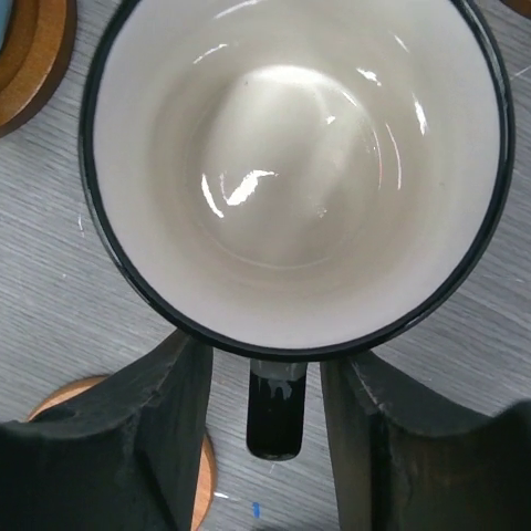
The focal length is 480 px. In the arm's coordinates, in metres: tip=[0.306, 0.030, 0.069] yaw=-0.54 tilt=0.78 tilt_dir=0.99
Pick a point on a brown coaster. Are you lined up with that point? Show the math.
Brown coaster: pixel (11, 93)
Spot straight below the gripper: (264, 329)
Offset right in the picture ~ -0.096 m
Offset up in the picture ~ 0.082 m
Picture right, in the arm's axes = (cos(yaw), sin(yaw)) = (cos(-0.54), sin(-0.54)) = (0.858, -0.514)
Picture up, in the arm's axes = (-sin(yaw), cos(yaw)) = (0.514, 0.858)
Move = offset right * picture right + offset up * picture up = -0.096 * (0.858, -0.514) + 0.082 * (0.514, 0.858) = (-0.040, 0.120) m
Target = tip + move = (0.306, 0.030) + (-0.040, 0.120) = (0.266, 0.150) m
Length of the move = sqrt((-0.040)**2 + 0.120**2) = 0.126 m
Lined up (within 0.02 m)? 0.126 >= 0.02, so no
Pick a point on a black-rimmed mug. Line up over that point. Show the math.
Black-rimmed mug: pixel (298, 122)
Spot straight below the gripper: (264, 329)
Offset right in the picture ~ 0.009 m
Offset up in the picture ~ 0.059 m
Picture right, in the arm's axes = (cos(yaw), sin(yaw)) = (cos(-0.54), sin(-0.54)) = (0.858, -0.514)
Picture up, in the arm's axes = (-sin(yaw), cos(yaw)) = (0.514, 0.858)
Move = offset right * picture right + offset up * picture up = 0.009 * (0.858, -0.514) + 0.059 * (0.514, 0.858) = (0.038, 0.046) m
Target = tip + move = (0.306, 0.030) + (0.038, 0.046) = (0.344, 0.076) m
Length of the move = sqrt(0.038**2 + 0.046**2) = 0.060 m
Lined up already (within 0.02 m)? 0.060 >= 0.02, so no
